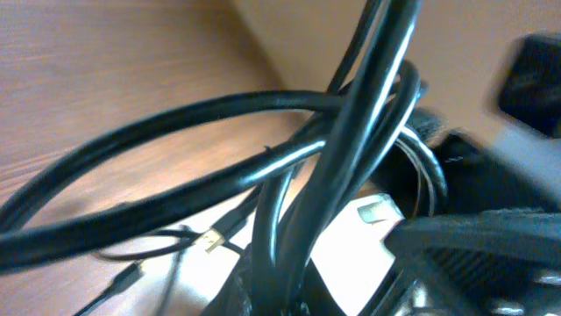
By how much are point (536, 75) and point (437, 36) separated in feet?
1.991

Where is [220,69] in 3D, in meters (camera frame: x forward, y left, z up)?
(0.712, 0.152, 0.222)

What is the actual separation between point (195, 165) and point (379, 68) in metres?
0.526

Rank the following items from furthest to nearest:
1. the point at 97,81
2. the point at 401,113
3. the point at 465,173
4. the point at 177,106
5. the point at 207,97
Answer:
1. the point at 207,97
2. the point at 177,106
3. the point at 97,81
4. the point at 465,173
5. the point at 401,113

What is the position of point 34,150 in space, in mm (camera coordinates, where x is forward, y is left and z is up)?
(387, 339, 11)

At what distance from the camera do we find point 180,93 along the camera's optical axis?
0.598 meters

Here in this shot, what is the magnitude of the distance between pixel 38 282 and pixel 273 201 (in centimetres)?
41.4

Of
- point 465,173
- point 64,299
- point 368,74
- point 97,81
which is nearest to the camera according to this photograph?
point 368,74

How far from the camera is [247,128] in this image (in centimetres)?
69.9

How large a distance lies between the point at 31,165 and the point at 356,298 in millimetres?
732

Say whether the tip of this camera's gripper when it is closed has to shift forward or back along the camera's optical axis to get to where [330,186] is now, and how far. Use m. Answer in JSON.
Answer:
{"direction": "back", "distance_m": 0.024}

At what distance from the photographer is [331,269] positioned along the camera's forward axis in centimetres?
71.0

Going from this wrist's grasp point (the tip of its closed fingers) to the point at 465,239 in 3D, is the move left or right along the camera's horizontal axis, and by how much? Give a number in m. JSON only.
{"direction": "right", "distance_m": 0.066}

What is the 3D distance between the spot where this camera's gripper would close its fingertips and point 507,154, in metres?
0.141

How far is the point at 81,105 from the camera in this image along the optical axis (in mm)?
452

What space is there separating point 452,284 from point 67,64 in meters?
0.581

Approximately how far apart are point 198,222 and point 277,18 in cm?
63.6

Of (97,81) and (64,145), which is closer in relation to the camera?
(64,145)

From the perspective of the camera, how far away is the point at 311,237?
0.076 meters

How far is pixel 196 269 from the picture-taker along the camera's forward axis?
1.573ft

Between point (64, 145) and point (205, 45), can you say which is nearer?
point (64, 145)

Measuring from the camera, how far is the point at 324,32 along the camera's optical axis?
781 millimetres

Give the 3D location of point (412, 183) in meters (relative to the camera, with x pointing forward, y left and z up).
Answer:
(0.194, -0.090, -0.017)

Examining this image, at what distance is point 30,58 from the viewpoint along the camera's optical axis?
0.428 metres

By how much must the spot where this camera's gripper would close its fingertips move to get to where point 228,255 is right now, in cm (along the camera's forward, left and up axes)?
(43.4, 9.8, -14.7)

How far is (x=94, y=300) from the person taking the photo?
0.370m

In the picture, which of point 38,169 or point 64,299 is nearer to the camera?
point 64,299
